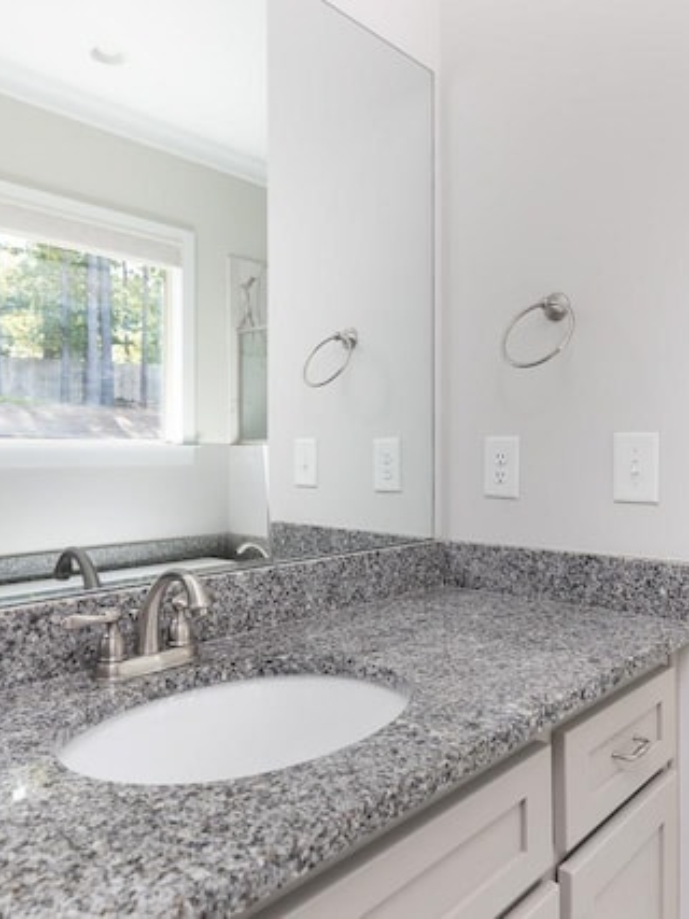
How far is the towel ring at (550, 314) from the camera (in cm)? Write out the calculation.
Endpoints: (501, 357), (575, 310)
Real size ≈ 17.2 cm
Size in the image = √((575 - 501)² + (357 - 310)²) = 88 px
Focal length ≈ 720 px
Depth = focal length · real size / size in the image = 720 · 17.2 / 88 = 140.7 cm
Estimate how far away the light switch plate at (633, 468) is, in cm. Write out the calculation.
Endpoints: (636, 432), (636, 504)
Real size ≈ 13.2 cm
Size in the image = 504 - 432 = 72 px
Depth = focal length · real size / size in the image = 720 · 13.2 / 72 = 132.0 cm
